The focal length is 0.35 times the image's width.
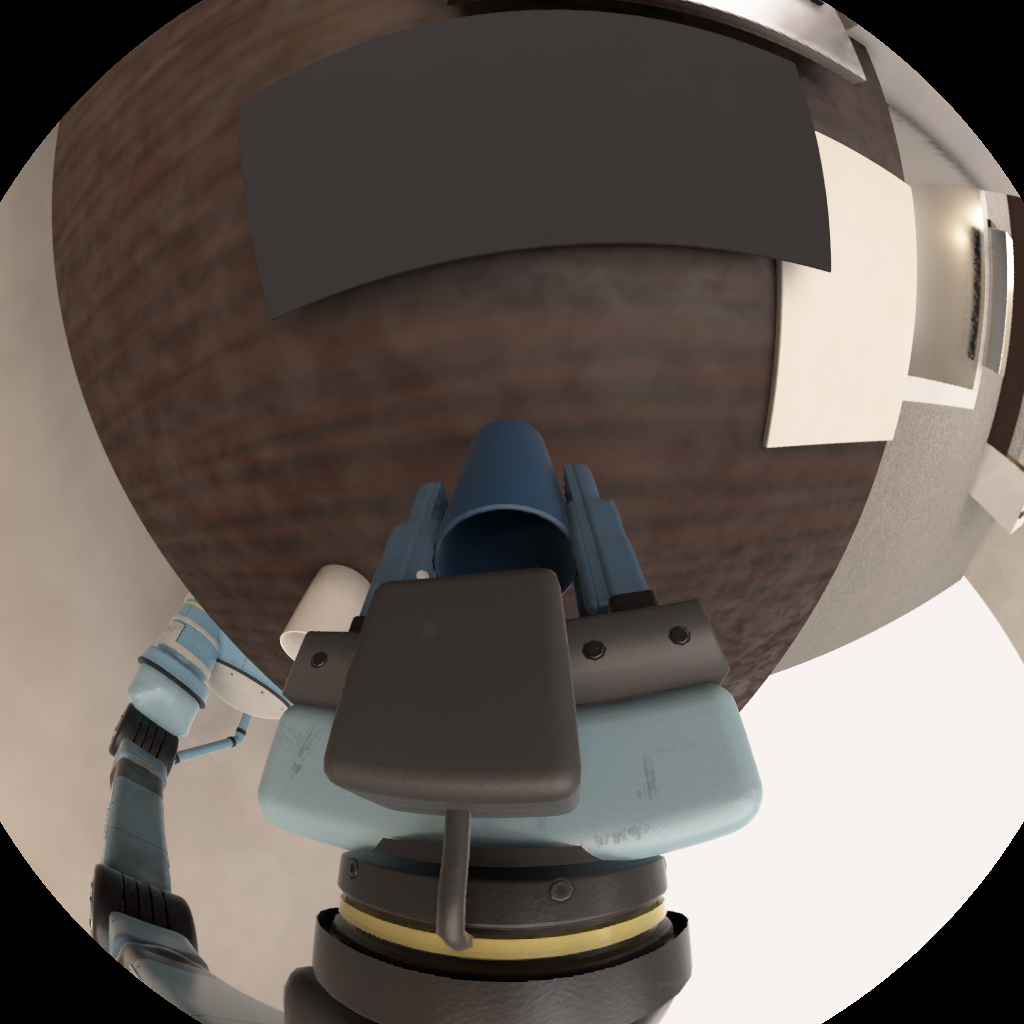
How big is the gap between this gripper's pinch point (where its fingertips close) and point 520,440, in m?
0.03

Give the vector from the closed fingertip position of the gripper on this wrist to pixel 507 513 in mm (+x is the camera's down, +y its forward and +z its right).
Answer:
(6, 27, 0)

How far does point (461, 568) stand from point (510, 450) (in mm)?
52

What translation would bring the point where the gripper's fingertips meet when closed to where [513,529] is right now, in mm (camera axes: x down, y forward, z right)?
(14, 17, 3)

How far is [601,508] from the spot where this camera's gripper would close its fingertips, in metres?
0.05

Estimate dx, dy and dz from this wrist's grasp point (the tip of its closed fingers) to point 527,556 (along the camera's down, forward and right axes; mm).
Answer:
(25, 1, 9)

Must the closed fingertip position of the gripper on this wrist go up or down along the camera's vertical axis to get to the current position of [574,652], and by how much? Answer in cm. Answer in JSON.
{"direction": "down", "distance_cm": 3.2}

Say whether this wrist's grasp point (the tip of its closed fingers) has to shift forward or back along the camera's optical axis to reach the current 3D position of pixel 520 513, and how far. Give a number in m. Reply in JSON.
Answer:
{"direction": "forward", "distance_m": 0.026}

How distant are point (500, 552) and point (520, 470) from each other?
47mm

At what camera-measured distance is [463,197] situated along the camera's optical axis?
0.14 m

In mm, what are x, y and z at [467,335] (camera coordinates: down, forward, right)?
(-121, 226, -31)

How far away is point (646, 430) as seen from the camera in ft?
0.87

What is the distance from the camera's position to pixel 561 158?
124 mm

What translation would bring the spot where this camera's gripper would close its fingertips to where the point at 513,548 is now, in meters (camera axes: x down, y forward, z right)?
(0.022, 0.007, 0.003)

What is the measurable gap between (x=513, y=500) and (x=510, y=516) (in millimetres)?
72

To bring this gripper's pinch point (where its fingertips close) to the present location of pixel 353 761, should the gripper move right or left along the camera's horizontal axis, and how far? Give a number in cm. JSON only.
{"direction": "left", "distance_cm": 1.6}

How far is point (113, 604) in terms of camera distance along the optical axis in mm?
554

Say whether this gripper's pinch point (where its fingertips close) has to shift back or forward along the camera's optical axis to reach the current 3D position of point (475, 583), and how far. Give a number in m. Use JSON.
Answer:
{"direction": "back", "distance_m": 0.103}

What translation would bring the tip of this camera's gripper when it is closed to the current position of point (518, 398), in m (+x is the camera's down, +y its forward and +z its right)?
(-0.077, 0.095, 0.007)

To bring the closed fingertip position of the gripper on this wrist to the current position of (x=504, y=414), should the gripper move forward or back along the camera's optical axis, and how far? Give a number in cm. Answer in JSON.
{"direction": "forward", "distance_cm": 10.2}
